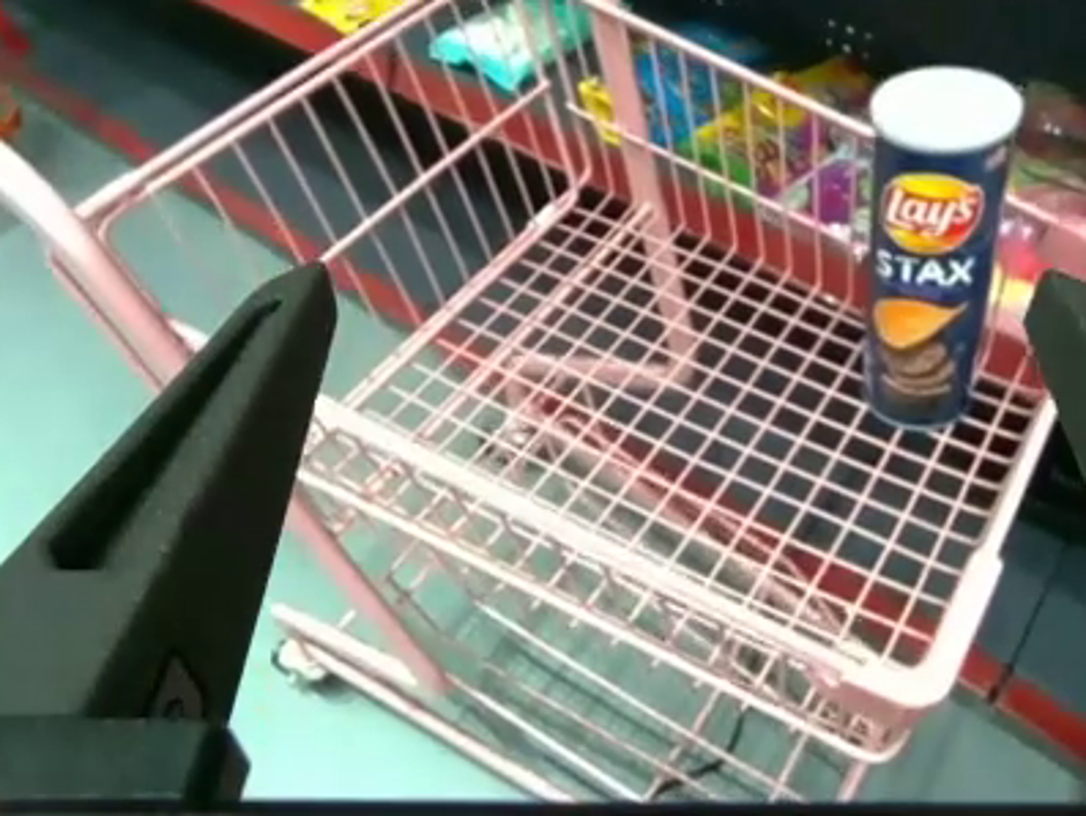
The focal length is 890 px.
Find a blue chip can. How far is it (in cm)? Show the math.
Location: (934, 242)
Endpoints: (871, 236), (995, 257)
Apparent span = sqrt((995 - 871)^2 + (257 - 236)^2) = 126 px
True span: about 6.4 cm
Depth = focal length * true span / apparent span = 890 * 6.4 / 126 = 45.2 cm
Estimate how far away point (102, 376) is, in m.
1.362
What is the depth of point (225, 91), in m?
1.782
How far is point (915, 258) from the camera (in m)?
0.455
